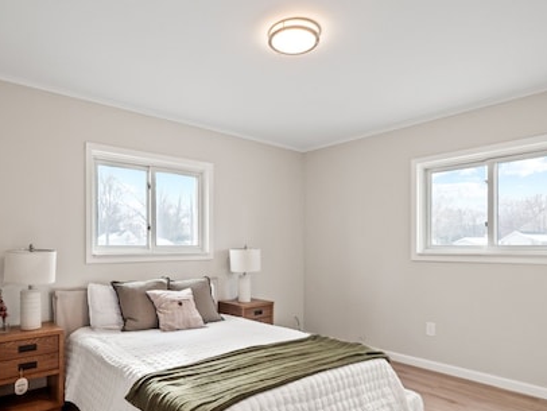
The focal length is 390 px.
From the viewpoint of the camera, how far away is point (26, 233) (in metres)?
2.82

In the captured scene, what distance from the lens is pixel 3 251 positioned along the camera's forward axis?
2.69 metres

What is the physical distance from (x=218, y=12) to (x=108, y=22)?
0.64 meters

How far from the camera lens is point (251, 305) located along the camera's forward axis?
12.7 ft

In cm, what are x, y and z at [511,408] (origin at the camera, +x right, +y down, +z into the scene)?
(178, 155, 291)

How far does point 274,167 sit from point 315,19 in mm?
2581

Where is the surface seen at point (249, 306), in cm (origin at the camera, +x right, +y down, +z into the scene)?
(-25, 104, 383)

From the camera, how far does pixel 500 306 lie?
3426mm

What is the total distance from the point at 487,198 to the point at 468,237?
1.27 feet

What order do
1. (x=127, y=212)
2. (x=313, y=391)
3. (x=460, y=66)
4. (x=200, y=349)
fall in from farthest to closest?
1. (x=127, y=212)
2. (x=460, y=66)
3. (x=200, y=349)
4. (x=313, y=391)

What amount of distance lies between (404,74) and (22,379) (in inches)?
137

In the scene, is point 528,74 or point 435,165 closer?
point 528,74

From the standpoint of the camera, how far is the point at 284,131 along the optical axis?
14.4 feet

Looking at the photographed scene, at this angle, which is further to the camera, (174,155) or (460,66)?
(174,155)

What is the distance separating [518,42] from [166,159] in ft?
9.31

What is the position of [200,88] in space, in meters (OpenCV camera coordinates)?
(-0.61, -0.93, 3.19)

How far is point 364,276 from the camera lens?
4.38m

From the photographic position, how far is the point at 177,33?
2.39 m

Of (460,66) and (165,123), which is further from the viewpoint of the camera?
(165,123)

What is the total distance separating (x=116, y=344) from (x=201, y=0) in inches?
84.1

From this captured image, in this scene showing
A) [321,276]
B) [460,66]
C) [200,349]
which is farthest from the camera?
[321,276]

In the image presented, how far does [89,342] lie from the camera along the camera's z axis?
8.21 feet

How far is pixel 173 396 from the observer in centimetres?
163
